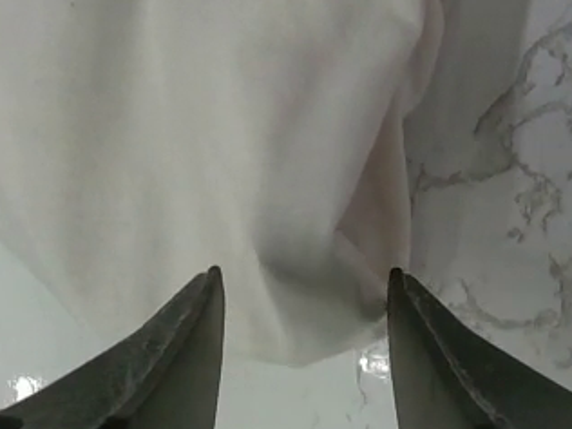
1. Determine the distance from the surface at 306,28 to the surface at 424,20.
I'd say 2.3 cm.
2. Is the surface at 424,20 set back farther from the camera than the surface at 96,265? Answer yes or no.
no
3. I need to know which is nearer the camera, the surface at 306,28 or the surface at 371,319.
The surface at 306,28 is closer.
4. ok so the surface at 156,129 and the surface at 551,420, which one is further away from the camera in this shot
That would be the surface at 156,129.
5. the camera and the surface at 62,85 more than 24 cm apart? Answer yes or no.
no
